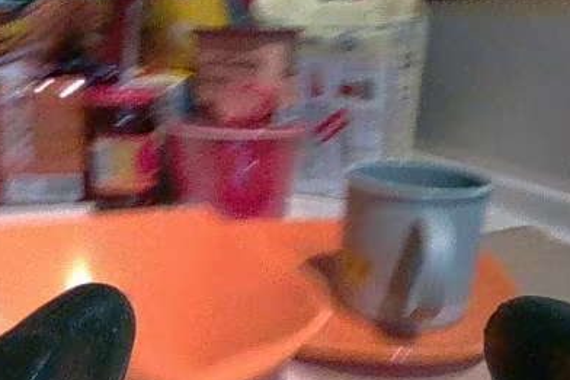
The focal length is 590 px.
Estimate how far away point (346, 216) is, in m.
0.331
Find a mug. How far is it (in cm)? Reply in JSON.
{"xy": [415, 213], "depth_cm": 29.7}
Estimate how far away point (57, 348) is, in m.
0.075
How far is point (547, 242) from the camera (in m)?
0.503
